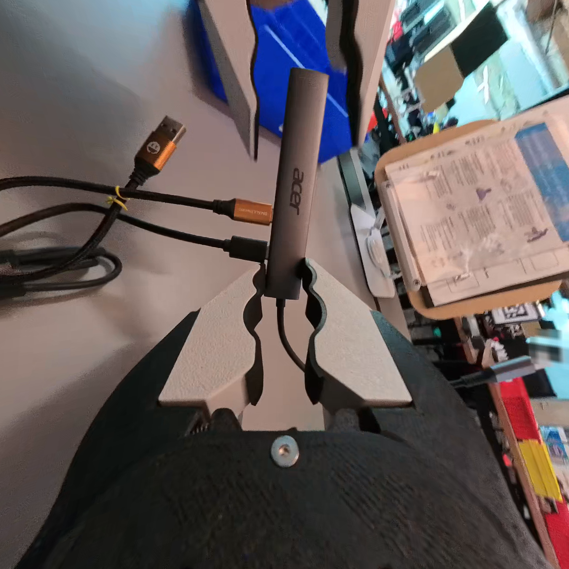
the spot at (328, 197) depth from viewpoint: 50.1 cm
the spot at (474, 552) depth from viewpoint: 3.8 cm
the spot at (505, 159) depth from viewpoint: 42.5 cm
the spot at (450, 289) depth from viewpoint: 43.2 cm
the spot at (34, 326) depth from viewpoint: 14.4 cm
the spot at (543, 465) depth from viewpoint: 128.8 cm
